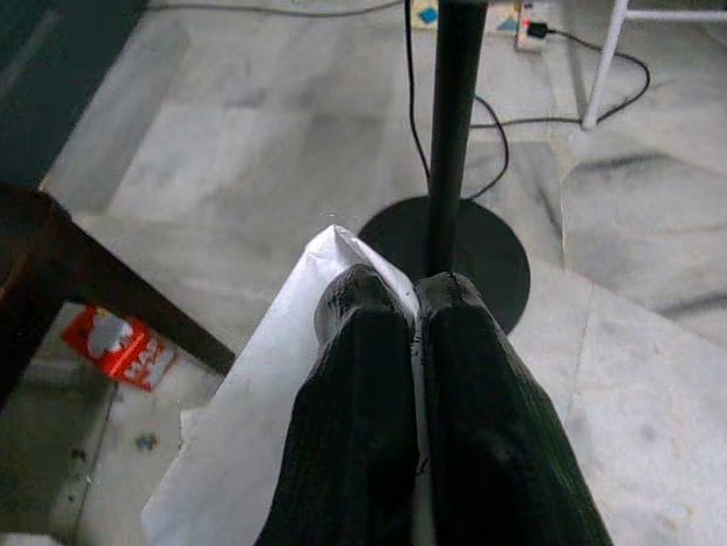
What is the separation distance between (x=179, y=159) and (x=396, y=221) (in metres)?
0.434

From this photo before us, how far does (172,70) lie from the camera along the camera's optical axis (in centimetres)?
97.6

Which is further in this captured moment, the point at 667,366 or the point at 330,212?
the point at 330,212

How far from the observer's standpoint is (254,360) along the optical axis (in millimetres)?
99

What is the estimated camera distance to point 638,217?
30.71 inches

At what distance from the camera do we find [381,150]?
2.841 ft

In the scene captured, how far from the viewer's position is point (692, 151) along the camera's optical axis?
2.702ft

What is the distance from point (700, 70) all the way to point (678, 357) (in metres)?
0.572

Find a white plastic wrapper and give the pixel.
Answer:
(266, 424)

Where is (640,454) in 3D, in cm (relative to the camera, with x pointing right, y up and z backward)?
(37.2, -24.4, -63.6)

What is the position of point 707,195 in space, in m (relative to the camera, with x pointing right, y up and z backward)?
(0.578, 0.130, -0.789)

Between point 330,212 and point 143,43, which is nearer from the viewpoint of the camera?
point 330,212

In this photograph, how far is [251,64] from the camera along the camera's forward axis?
38.15 inches

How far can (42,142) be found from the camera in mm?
873

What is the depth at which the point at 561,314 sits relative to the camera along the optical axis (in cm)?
72.2

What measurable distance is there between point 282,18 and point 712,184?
89.4cm

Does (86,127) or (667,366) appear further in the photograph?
(86,127)

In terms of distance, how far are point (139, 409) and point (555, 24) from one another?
104.0 cm
